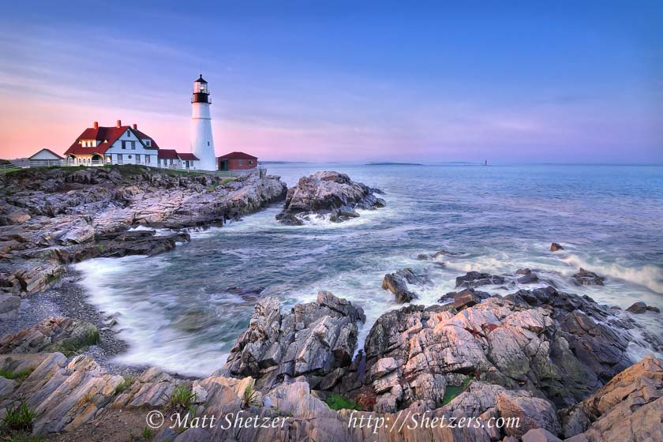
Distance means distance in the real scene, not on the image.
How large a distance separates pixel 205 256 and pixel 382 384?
1819 centimetres

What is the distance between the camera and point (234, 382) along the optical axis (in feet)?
26.2

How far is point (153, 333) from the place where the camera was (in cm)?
1386

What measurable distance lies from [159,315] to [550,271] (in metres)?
20.7

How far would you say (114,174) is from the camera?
44.7m

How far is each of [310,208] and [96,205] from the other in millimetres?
21832

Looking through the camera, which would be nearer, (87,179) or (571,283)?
(571,283)

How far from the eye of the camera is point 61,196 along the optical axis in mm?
35375

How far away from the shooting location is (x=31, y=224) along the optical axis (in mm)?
25625

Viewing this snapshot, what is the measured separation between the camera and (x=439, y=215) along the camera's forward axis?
4253cm

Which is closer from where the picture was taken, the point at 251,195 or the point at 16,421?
the point at 16,421

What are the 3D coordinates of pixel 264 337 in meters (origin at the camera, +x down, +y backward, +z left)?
(3.74, -11.37, 2.17)

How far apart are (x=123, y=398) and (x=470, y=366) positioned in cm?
820

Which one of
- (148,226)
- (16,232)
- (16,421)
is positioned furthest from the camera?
(148,226)

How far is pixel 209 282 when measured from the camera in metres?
19.3

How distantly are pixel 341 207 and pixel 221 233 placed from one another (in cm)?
1569

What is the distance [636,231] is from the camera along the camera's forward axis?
3131 centimetres

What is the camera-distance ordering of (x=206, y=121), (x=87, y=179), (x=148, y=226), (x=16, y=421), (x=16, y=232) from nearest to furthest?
(x=16, y=421), (x=16, y=232), (x=148, y=226), (x=87, y=179), (x=206, y=121)

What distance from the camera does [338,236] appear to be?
30984mm

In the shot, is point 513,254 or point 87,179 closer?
point 513,254

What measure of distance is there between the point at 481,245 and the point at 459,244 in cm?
153

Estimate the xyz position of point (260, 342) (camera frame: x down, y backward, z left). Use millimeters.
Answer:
(3822, -11164, 2229)

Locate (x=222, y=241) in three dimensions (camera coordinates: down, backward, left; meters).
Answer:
(1.69, -28.61, 8.77)
